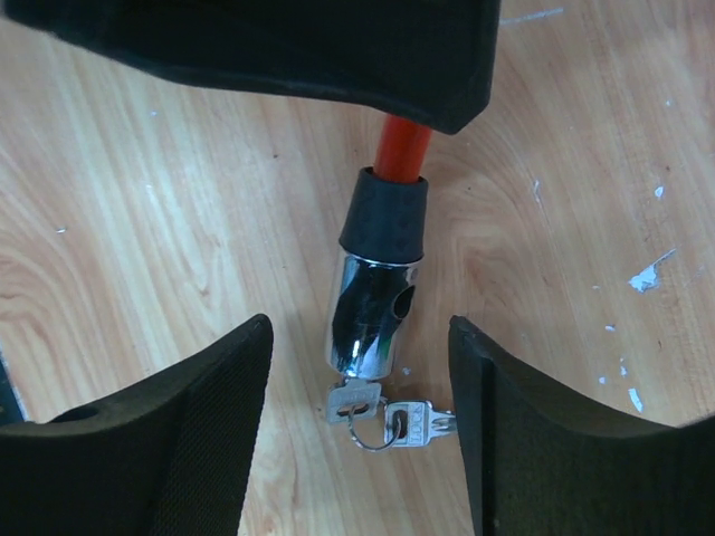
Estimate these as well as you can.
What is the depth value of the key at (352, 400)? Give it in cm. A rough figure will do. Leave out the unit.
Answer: 16
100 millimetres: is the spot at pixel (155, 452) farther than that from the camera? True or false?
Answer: False
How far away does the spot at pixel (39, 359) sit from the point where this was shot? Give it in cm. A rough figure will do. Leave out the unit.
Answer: 18
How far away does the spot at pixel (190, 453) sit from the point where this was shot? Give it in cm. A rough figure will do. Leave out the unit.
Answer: 9
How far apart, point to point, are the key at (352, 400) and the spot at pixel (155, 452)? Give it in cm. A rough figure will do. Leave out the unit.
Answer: 10
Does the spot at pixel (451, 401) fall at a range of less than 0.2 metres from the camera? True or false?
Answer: True
